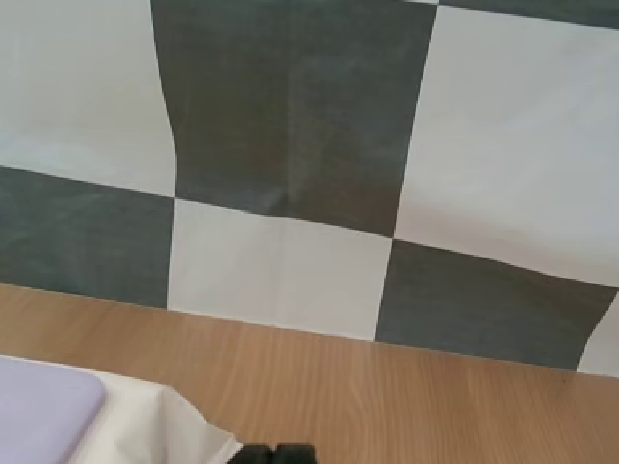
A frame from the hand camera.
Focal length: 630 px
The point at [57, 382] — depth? ~25.9 cm
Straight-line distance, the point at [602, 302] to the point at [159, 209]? ~31.6 cm
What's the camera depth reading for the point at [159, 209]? ~45.0 cm
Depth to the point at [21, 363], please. ~26.9 cm
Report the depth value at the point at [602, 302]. ~41.7 cm
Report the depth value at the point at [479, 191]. ~39.6 cm
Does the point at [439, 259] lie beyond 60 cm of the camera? no
